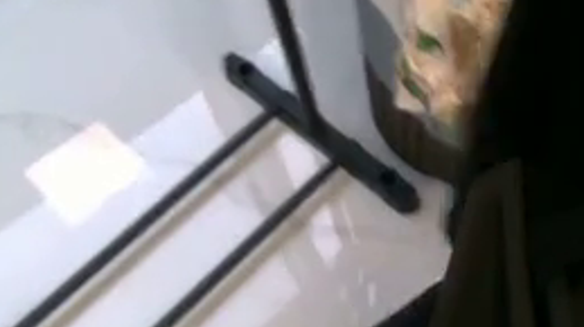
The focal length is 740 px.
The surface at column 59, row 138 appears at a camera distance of 1222 mm.
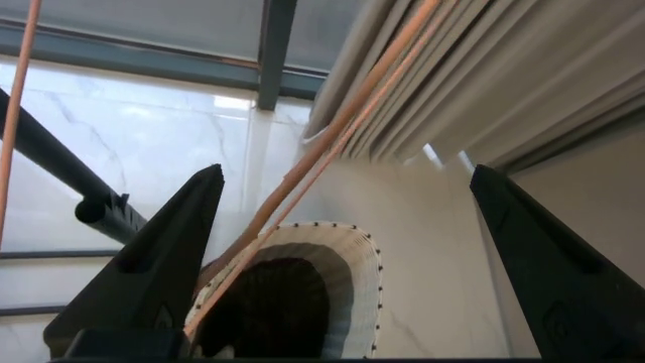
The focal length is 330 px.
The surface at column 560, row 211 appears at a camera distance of 1031 mm.
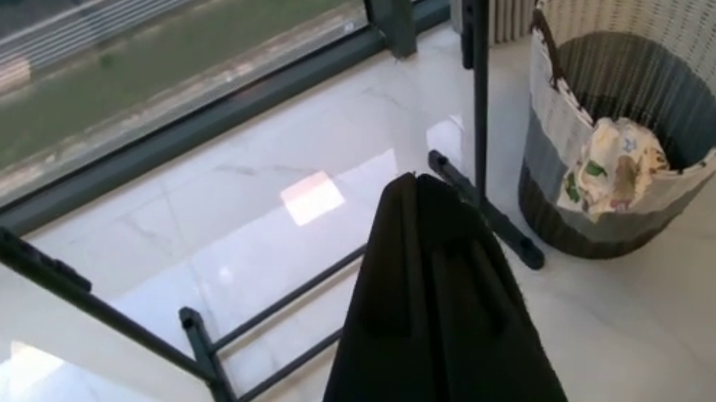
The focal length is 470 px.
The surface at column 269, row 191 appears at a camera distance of 1266 mm.
